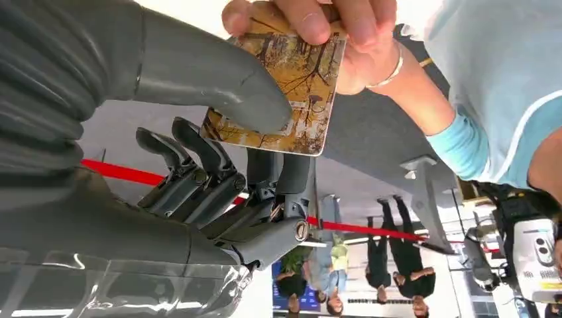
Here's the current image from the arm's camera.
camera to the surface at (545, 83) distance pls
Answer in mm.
That's 458 millimeters.
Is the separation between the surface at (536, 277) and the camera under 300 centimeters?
Yes
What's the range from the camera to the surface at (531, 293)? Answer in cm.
144 centimeters.
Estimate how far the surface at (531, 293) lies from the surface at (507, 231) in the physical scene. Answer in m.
That's roughly 0.31 meters.
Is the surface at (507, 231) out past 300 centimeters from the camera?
No
